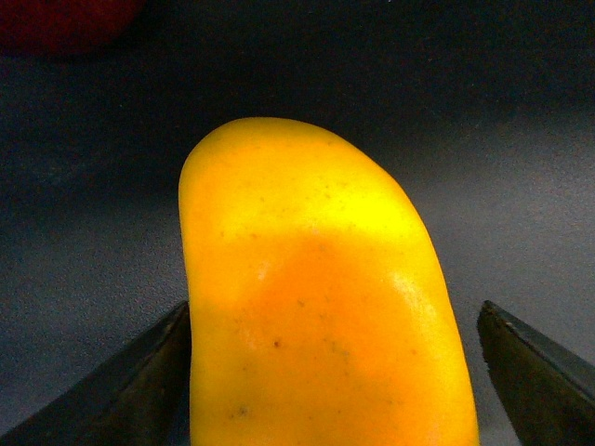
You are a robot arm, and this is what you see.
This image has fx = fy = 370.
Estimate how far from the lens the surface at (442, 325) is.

approx. 75 mm

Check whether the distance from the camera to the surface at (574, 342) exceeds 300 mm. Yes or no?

no

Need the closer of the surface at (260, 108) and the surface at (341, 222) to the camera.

the surface at (341, 222)

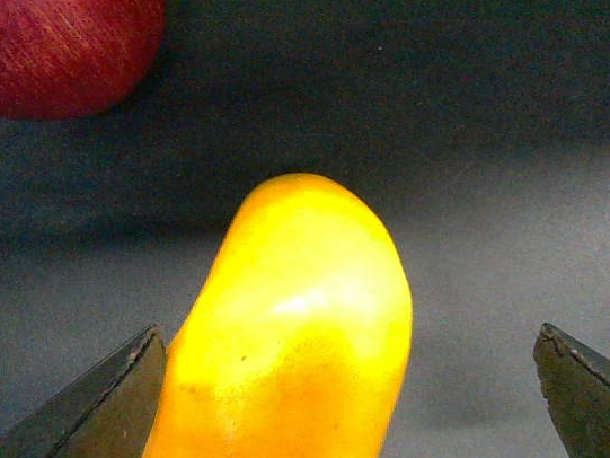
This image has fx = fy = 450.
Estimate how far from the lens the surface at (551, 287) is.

approx. 156 mm

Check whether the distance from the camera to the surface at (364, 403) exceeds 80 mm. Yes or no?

yes

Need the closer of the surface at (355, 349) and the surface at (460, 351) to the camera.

the surface at (355, 349)

